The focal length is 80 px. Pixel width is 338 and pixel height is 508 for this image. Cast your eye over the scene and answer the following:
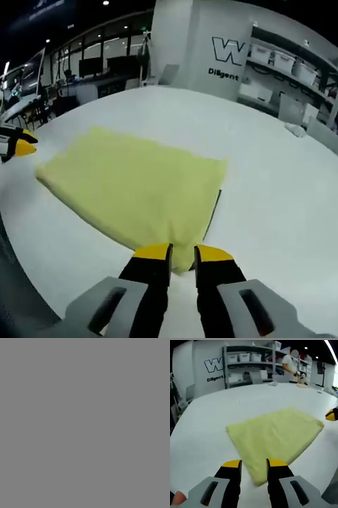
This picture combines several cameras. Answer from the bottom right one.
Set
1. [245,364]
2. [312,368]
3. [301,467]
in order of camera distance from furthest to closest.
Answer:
[312,368]
[245,364]
[301,467]

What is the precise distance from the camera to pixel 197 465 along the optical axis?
0.17 metres

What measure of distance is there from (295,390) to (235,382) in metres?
1.60

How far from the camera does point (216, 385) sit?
2132 mm

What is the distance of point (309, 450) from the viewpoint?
192 mm

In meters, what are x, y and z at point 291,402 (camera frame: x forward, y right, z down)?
(0.491, 0.255, -0.152)

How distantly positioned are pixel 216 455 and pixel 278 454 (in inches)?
6.86

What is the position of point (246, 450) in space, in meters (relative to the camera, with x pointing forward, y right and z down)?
(0.208, -0.019, 0.073)

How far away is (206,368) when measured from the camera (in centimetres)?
166.5

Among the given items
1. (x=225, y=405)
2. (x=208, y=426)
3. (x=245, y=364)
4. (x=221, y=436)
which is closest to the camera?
(x=221, y=436)

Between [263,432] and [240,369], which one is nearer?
[263,432]

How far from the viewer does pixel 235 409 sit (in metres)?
0.42

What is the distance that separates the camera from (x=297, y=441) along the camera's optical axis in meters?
0.23

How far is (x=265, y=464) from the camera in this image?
0.580 feet

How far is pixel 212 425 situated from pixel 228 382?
6.054 ft

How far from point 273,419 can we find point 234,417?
17.4 centimetres

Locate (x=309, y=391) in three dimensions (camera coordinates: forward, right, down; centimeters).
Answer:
(87.0, 79.0, -47.2)

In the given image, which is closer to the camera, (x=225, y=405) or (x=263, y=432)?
(x=263, y=432)

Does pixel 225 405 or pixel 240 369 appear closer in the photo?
pixel 225 405

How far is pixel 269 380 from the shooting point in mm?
2232

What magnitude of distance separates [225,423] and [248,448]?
164mm

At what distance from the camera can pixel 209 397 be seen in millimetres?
712

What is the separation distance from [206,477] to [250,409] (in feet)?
1.19
